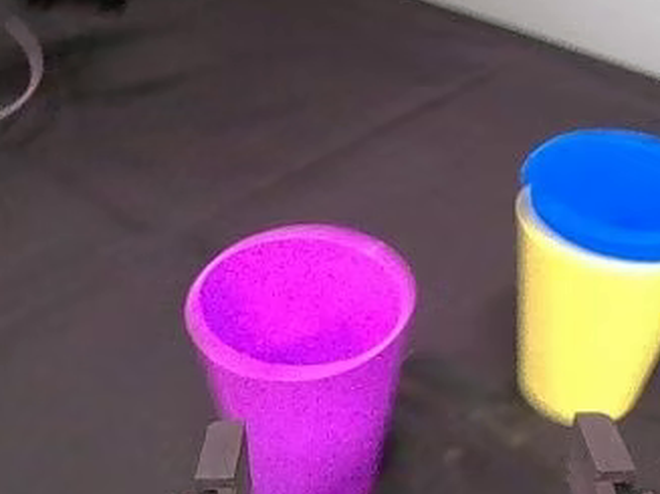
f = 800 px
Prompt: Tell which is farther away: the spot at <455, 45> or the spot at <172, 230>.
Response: The spot at <455, 45>.

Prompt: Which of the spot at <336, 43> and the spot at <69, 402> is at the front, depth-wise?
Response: The spot at <69, 402>.

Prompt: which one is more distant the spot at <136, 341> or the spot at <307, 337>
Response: The spot at <136, 341>.

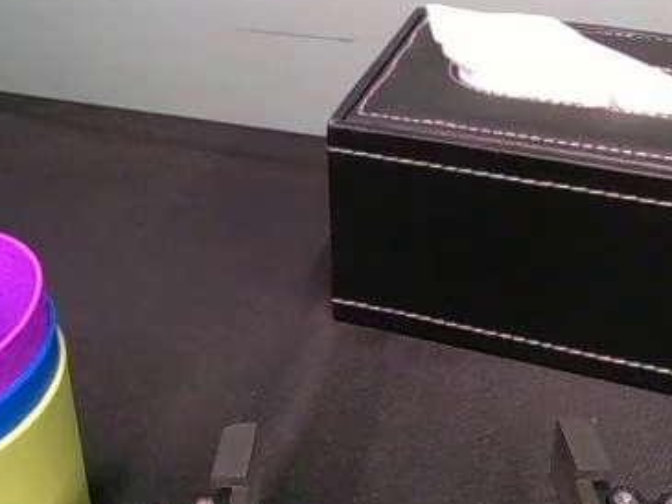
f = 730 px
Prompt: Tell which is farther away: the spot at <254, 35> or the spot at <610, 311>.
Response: The spot at <254, 35>.

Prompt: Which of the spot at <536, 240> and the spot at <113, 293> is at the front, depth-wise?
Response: The spot at <536, 240>.

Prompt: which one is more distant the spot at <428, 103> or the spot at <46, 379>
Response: The spot at <428, 103>.

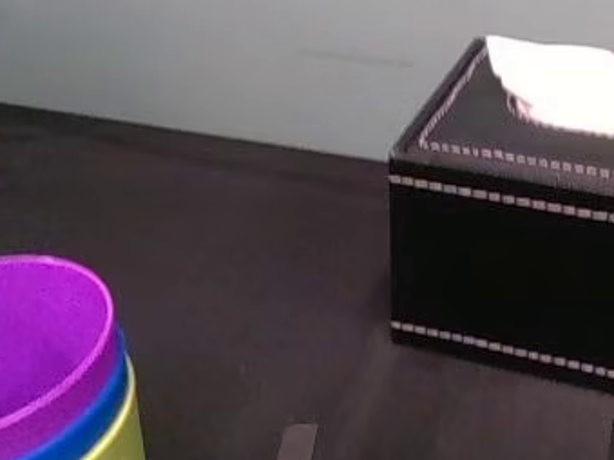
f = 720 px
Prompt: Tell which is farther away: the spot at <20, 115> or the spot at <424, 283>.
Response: The spot at <20, 115>.

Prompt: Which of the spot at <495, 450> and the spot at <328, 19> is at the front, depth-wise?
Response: The spot at <495, 450>.

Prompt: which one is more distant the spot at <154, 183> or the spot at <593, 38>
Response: The spot at <593, 38>.

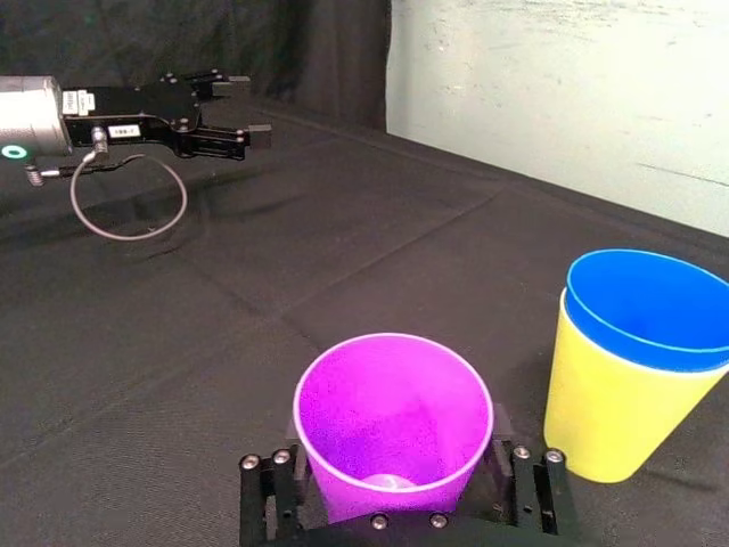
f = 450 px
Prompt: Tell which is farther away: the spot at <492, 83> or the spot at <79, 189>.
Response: The spot at <492, 83>.

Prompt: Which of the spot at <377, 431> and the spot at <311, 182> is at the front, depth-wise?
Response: The spot at <377, 431>.

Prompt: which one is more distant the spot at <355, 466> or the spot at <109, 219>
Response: The spot at <109, 219>.

